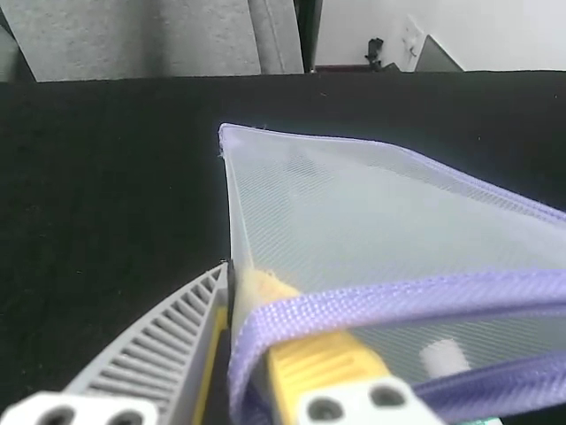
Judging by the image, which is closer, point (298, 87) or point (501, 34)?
point (298, 87)

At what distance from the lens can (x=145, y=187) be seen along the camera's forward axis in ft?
1.002

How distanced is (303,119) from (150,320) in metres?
0.294

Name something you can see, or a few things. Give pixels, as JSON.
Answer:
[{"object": "purple zip band", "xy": [398, 297]}]

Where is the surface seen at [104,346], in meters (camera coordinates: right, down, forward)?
(-0.091, 0.075, 0.219)

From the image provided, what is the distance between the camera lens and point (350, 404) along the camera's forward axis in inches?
2.81

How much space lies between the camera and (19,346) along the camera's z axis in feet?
0.717

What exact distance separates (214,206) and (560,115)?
33.7cm

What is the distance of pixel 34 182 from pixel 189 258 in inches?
5.67

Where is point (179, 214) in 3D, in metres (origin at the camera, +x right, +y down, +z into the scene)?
(-0.067, 0.005, 0.286)

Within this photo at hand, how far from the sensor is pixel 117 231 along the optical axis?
275mm

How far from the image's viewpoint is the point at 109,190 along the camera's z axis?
11.88 inches

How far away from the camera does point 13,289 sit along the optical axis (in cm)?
24.2

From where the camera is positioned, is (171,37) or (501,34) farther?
(501,34)

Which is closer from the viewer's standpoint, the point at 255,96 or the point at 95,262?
the point at 95,262

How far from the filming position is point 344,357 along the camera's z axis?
87 millimetres

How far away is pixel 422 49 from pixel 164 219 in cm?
126.4

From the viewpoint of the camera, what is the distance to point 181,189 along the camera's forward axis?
0.304m
